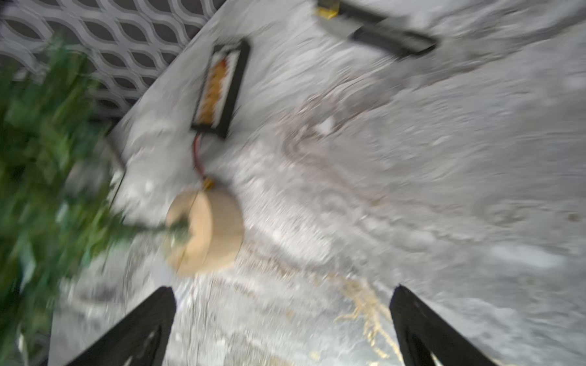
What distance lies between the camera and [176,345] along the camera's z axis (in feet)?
0.998

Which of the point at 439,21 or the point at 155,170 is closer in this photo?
the point at 439,21

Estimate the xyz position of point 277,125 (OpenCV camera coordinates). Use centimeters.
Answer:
(-2.1, -6.8, 27.4)

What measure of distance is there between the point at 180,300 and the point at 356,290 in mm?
257

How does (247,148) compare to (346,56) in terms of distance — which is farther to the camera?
(247,148)

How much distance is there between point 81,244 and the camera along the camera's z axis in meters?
0.155

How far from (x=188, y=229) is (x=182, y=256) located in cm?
2.9

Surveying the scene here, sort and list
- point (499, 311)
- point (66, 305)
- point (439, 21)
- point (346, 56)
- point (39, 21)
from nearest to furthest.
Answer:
point (499, 311) < point (439, 21) < point (346, 56) < point (39, 21) < point (66, 305)

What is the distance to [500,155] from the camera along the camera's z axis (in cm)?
16.5

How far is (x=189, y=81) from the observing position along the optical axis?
39.8 centimetres

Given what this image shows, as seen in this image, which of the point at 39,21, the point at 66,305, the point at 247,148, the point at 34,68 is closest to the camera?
the point at 247,148

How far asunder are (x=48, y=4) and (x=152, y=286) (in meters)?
0.477

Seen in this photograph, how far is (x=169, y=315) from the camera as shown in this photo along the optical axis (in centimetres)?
9.2

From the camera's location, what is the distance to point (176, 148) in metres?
0.382

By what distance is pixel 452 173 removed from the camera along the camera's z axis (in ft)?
0.584

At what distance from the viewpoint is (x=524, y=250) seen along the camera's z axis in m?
0.152

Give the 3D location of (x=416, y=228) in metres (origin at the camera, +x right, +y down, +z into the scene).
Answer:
(0.101, 0.035, 0.185)

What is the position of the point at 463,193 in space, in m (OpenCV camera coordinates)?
(0.131, 0.007, 0.173)

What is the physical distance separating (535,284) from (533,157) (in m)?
0.079

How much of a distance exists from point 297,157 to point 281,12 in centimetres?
20.3

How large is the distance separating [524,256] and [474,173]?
2.30 inches

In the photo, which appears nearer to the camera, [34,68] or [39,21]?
[39,21]

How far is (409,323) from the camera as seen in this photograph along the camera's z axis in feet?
0.279
